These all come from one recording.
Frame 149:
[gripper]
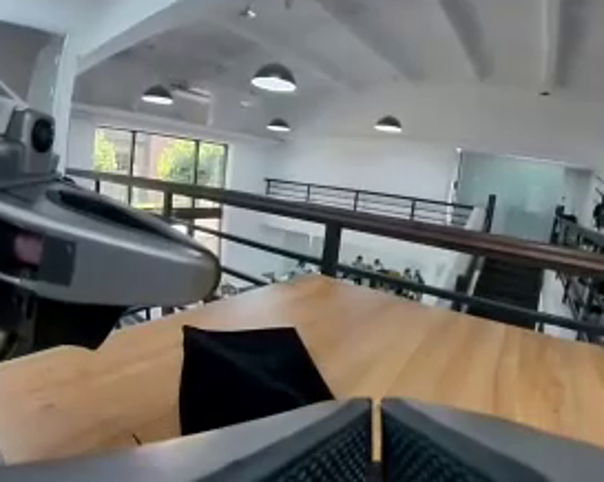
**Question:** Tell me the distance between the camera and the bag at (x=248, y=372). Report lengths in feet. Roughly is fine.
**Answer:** 2

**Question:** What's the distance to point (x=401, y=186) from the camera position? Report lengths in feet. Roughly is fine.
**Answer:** 22

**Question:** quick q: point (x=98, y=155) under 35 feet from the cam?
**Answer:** yes

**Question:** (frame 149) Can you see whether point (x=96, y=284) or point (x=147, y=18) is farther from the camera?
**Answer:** point (x=147, y=18)

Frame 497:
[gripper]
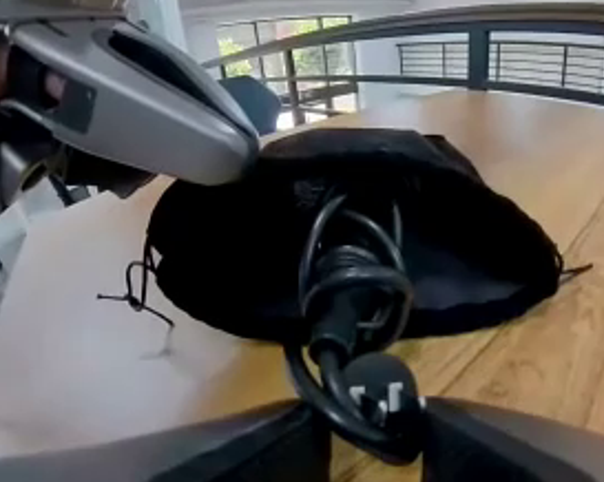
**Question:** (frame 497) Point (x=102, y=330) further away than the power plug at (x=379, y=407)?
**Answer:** yes

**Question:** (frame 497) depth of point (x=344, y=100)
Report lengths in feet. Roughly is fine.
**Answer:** 24

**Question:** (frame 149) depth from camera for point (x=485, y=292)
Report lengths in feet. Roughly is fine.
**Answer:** 17

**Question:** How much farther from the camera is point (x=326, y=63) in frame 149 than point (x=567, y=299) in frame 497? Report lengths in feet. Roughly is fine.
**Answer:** 19

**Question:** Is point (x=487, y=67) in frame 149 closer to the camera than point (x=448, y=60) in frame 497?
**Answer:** yes

